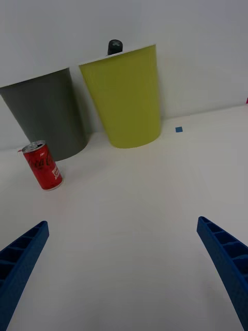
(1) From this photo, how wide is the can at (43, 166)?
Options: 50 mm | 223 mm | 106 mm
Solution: 50 mm
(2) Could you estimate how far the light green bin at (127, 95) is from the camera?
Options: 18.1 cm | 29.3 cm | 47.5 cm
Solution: 47.5 cm
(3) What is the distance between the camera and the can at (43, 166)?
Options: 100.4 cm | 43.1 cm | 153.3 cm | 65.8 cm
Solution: 43.1 cm
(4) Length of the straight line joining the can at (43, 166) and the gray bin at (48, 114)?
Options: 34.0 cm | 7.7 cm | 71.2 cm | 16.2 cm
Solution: 16.2 cm
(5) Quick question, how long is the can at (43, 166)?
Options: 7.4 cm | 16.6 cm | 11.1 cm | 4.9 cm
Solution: 11.1 cm
